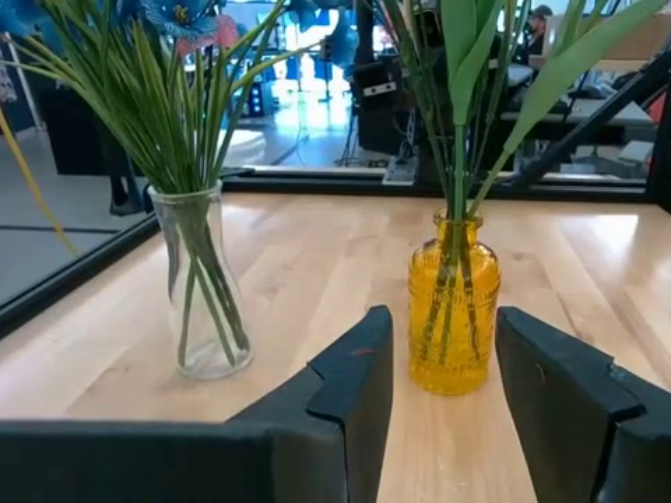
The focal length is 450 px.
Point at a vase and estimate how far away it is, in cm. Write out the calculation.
Location: (211, 341)
Edge pixels: (168, 286), (232, 276)
Size in pixels = √((232 - 168)² + (286 - 276)²) = 65 px
Physical size ≈ 4.4 cm
Depth = focal length · physical size / size in pixels = 450 · 4.4 / 65 = 30.5 cm
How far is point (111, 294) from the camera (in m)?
0.450
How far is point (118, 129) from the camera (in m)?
0.262
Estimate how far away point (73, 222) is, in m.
2.821
